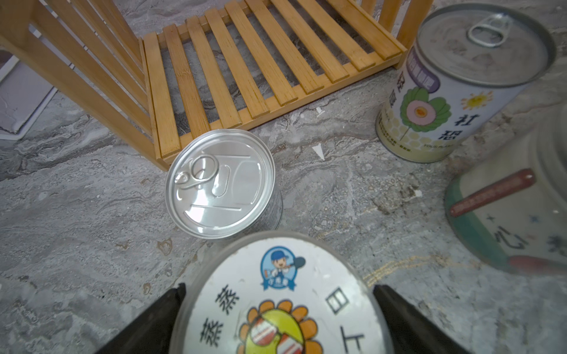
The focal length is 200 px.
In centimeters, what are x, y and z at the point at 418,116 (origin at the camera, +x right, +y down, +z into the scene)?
(10.4, -4.5, 14.7)

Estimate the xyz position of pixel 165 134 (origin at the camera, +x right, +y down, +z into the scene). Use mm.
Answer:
(-114, -44, 201)

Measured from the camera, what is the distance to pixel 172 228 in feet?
0.604

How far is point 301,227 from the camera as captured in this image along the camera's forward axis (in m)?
0.171

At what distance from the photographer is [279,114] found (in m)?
0.208

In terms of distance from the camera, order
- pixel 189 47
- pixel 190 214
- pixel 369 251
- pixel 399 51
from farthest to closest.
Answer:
1. pixel 189 47
2. pixel 399 51
3. pixel 369 251
4. pixel 190 214

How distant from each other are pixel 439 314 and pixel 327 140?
154mm

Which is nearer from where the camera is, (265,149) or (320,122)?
(265,149)

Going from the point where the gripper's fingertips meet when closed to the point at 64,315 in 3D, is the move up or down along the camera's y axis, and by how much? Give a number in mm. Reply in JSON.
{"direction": "down", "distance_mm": 56}

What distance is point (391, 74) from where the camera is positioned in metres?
0.225

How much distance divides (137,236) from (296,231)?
14.8 centimetres

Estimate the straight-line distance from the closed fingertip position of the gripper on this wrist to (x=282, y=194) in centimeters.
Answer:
9.6

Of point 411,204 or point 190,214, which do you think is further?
point 411,204

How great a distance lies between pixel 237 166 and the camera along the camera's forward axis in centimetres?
13.3

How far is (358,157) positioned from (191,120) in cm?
17.1

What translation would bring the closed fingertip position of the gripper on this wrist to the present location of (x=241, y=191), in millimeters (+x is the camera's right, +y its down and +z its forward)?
(-24, -44, 31)

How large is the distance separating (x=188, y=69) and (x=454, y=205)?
0.297m

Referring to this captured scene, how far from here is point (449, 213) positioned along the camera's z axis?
160 millimetres

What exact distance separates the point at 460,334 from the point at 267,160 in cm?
17.0

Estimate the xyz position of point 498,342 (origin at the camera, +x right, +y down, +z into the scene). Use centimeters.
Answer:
(14.4, 9.9, 13.0)

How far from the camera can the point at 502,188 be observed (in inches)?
4.70

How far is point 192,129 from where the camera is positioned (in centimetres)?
19.9

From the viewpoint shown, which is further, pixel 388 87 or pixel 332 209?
pixel 388 87

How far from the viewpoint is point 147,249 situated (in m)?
0.179

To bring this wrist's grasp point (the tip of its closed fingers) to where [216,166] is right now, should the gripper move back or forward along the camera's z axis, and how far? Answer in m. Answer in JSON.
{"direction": "forward", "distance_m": 0.038}

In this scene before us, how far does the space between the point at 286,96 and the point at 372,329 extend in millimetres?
186

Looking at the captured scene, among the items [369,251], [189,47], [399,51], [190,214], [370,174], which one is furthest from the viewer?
[189,47]
